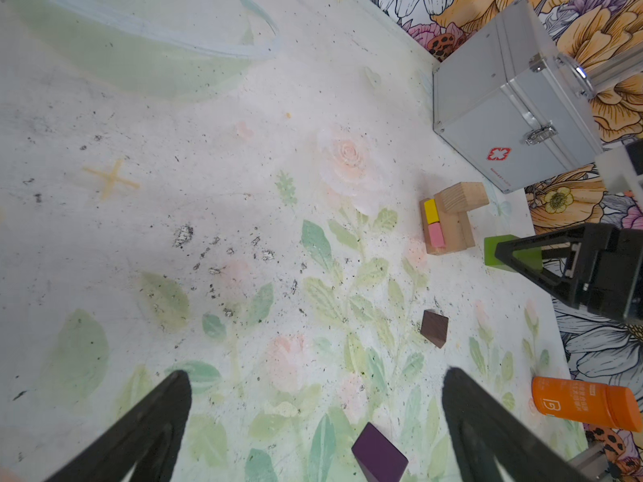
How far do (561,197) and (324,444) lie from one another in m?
0.787

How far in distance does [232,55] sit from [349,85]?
16.5 cm

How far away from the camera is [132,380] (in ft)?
0.564

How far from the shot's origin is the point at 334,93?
34.9 cm

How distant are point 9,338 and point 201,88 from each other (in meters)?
0.213

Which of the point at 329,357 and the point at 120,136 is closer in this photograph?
the point at 120,136

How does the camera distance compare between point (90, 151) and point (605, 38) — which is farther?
point (605, 38)

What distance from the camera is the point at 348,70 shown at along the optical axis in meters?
0.379

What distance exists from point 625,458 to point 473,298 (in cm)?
47.8

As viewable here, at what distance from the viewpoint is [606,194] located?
610 millimetres

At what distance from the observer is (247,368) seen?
212 mm

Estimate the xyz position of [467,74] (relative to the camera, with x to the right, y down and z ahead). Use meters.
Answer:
(0.248, -0.266, 0.455)

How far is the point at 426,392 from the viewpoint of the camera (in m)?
0.316

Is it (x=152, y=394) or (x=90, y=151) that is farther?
(x=90, y=151)

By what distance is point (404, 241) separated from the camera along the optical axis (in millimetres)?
358

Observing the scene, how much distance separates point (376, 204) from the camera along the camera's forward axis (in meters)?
0.343

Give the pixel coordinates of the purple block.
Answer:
(379, 457)

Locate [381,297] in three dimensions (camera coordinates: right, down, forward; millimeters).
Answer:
(68, 60, 310)
